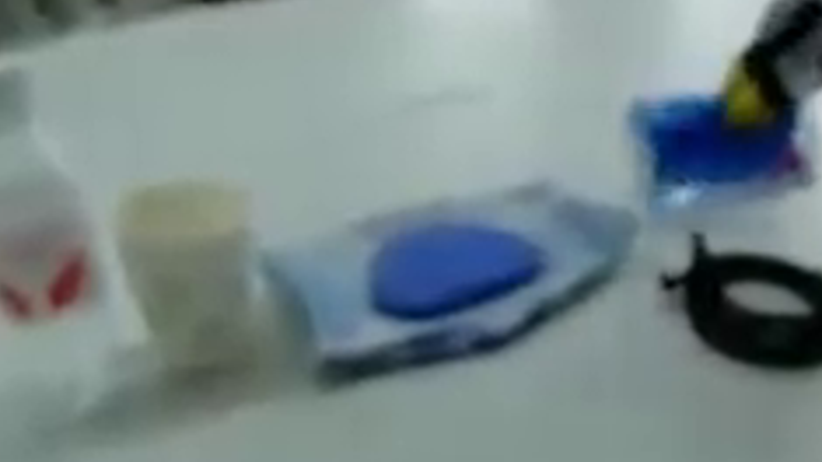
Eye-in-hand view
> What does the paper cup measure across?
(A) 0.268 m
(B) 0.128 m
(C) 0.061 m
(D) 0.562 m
(C) 0.061 m
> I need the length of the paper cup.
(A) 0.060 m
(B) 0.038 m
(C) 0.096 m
(C) 0.096 m
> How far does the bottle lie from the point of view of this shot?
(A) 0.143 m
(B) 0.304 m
(B) 0.304 m
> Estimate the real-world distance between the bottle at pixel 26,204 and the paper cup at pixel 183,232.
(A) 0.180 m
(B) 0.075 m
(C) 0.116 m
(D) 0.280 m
(B) 0.075 m
